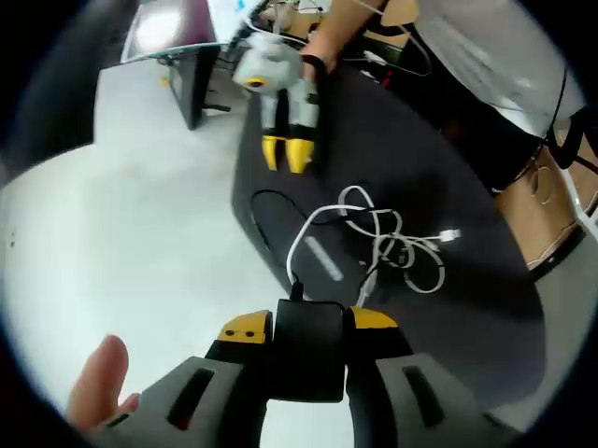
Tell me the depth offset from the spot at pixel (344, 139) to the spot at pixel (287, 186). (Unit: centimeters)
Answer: 16.3 cm
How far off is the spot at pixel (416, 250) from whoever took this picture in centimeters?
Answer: 29.3 cm
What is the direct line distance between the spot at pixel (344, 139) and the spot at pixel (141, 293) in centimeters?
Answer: 76.0 cm
